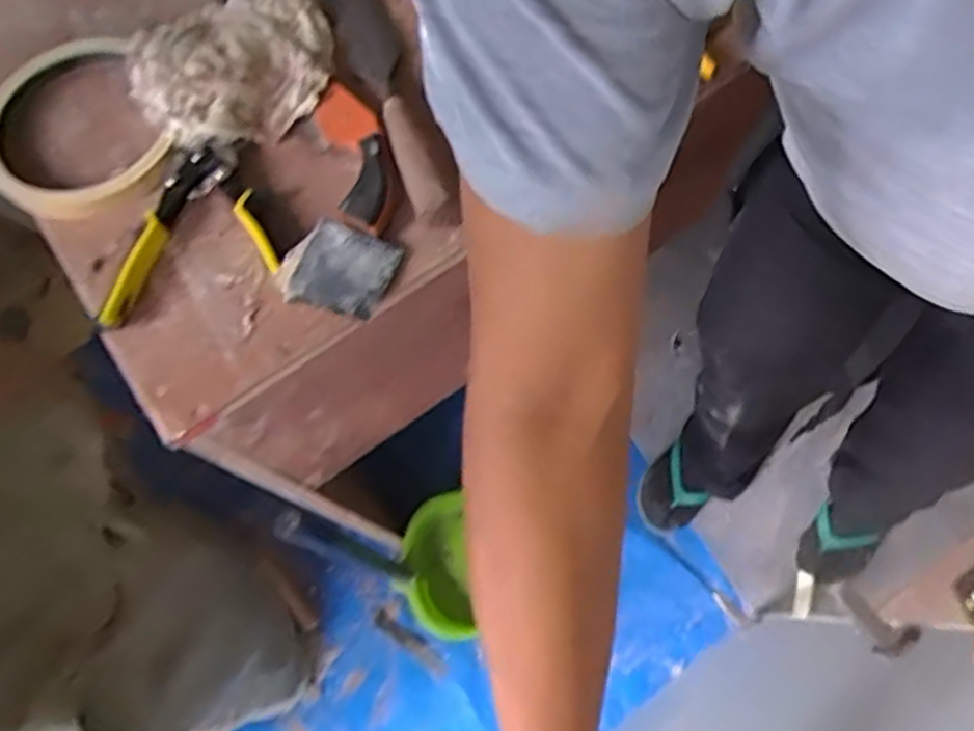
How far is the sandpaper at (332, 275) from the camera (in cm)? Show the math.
Opposite edges: (287, 253), (387, 292)
Physical size across the line of sight ≈ 8.8 cm
Size in pixels = √((387 - 287)² + (292 - 253)²) = 107 px
Focal length ≈ 760 px
Distance from the camera = focal length · physical size / size in pixels = 760 · 8.8 / 107 = 62.5 cm
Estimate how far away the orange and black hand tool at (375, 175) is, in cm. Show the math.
Opposite edges: (332, 79), (380, 234)
Physical size across the line of sight ≈ 14.0 cm
Size in pixels = √((380 - 332)² + (234 - 79)²) = 162 px
Distance from the camera = focal length · physical size / size in pixels = 760 · 14.0 / 162 = 65.7 cm
